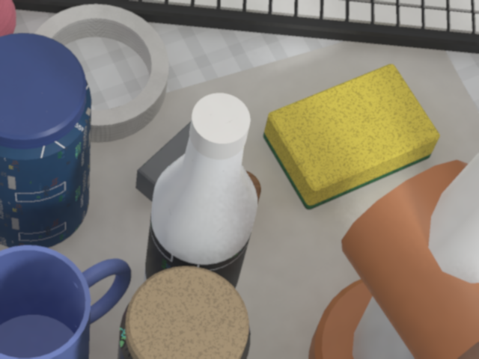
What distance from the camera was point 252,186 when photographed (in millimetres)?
768

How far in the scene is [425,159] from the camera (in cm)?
95.8

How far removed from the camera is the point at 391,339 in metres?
0.775

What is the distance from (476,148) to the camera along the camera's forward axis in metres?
0.969

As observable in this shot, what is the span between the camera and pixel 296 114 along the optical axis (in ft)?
3.047

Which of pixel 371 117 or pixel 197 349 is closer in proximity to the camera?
pixel 197 349

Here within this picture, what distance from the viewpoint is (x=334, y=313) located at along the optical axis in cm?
85.9

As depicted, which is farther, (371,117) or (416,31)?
(416,31)

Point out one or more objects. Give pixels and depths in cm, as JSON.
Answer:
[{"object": "bottle", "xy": [205, 196], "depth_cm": 73.1}]

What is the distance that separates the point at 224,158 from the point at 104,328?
22.2 centimetres

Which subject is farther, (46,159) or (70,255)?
(70,255)

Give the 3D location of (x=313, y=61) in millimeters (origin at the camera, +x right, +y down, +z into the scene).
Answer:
(54, -86, 989)

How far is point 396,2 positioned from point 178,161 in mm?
322

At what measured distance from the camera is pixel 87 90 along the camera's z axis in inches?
31.57

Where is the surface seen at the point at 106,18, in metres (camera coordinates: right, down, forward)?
(-0.094, -0.115, 0.958)

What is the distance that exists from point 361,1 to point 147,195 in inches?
8.91

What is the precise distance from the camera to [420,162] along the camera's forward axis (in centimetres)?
95.9

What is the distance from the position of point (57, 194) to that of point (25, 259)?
0.178ft
